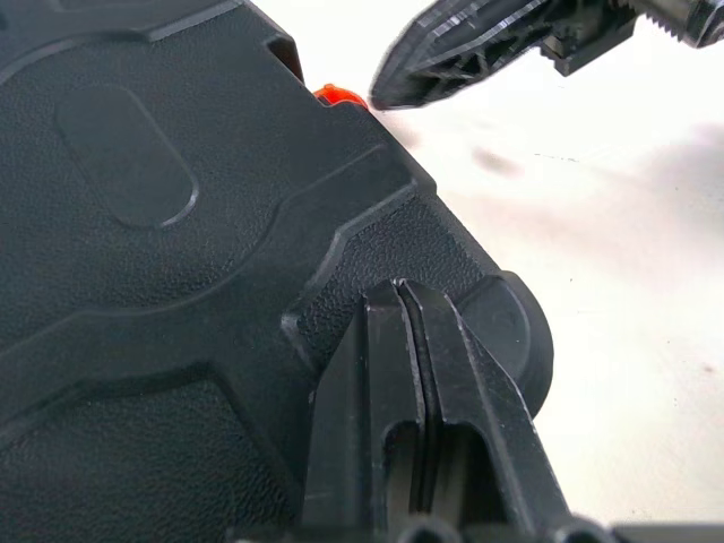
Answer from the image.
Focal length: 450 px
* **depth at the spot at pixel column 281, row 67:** 13.6 centimeters
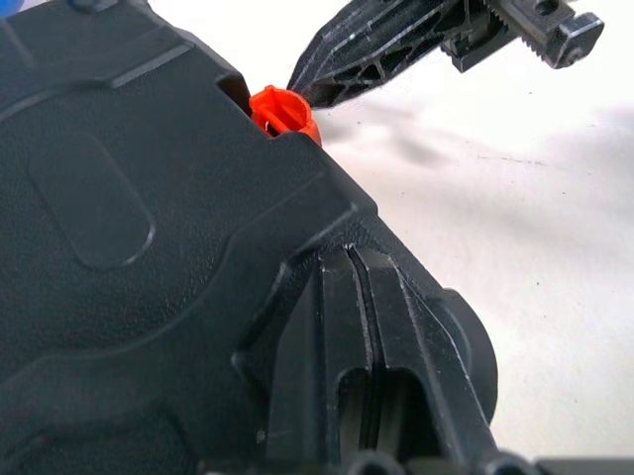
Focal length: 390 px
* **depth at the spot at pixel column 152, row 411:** 8.0 centimeters
